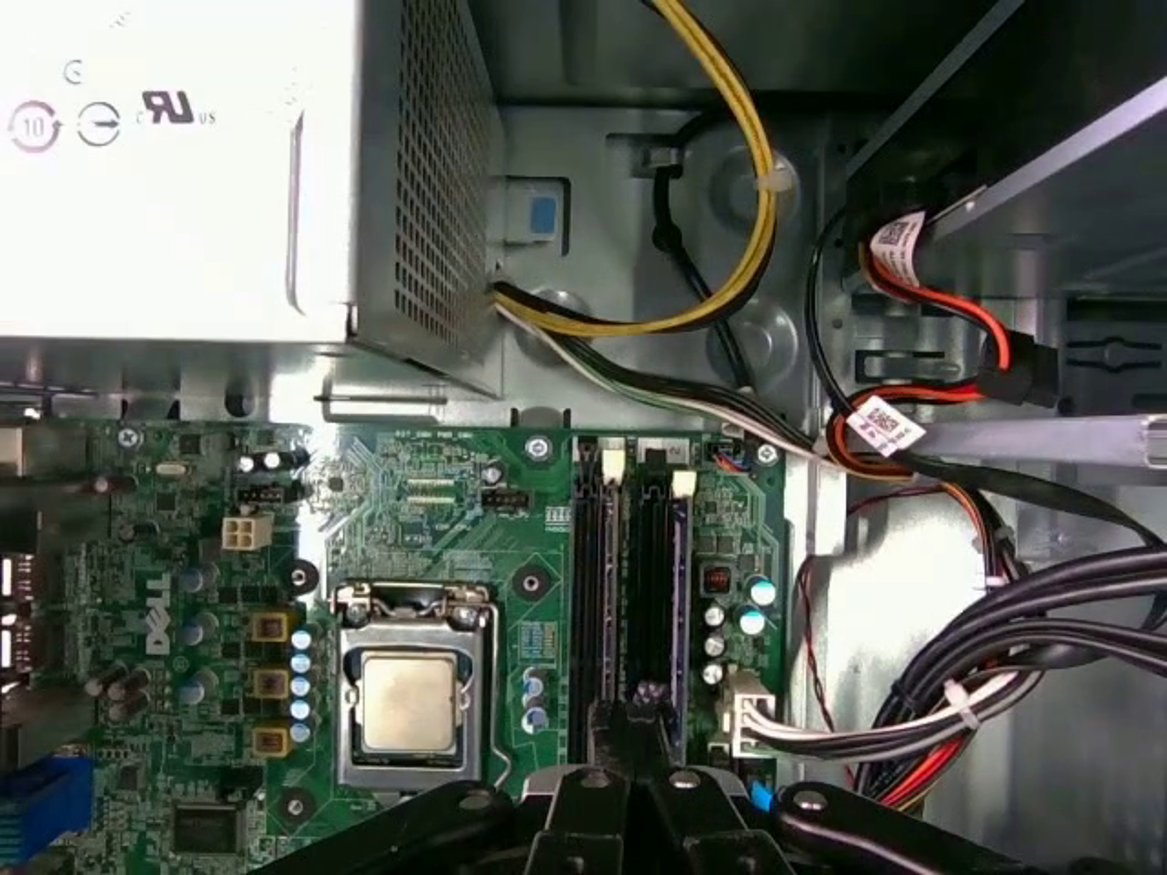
camera-to-square silver processor socket @ (407, 688) distance (millimeters): 227
the large green motherboard @ (205, 615) / the square silver processor socket @ (407, 688) distance (millimeters): 71
the square silver processor socket @ (407, 688) width (real) (millimeters): 30
depth at the large green motherboard @ (205, 615) (millimeters): 233
